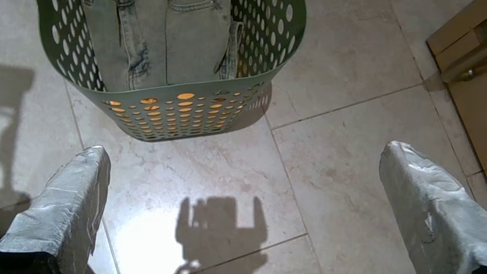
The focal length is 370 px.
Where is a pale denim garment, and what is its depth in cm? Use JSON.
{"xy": [164, 30], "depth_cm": 56.1}
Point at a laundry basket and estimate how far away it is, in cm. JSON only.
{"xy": [194, 109], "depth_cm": 47.3}
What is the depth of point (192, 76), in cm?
57.7
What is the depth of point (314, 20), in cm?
75.6
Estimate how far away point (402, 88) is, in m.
0.746
